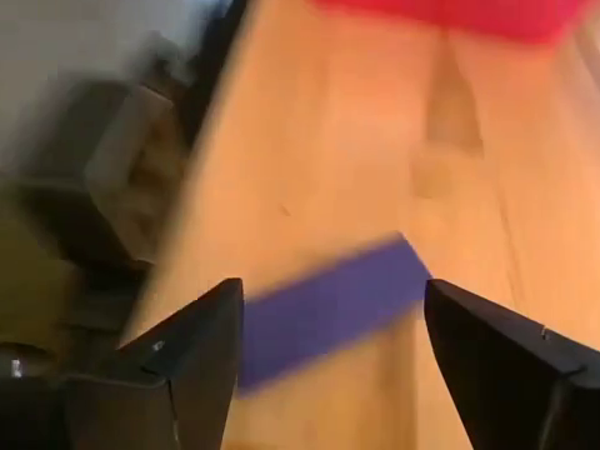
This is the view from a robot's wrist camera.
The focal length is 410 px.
Report the depth value at point <204, 63>. (Unit: millimetres) Return JSON. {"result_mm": 220}
Can you tell how far point <229, 349> is from the camera in millimetres? Return JSON. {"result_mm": 90}
Find out if point <541, 413> is farther than 92 millimetres from the camera
Return JSON. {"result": false}
How much is the distance from point <585, 60> to point <401, 271> in millimetres? Return JSON. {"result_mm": 224}
Going by depth from the camera, is point <473, 216> the nearer one relative to point <546, 86>? Return JSON. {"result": true}
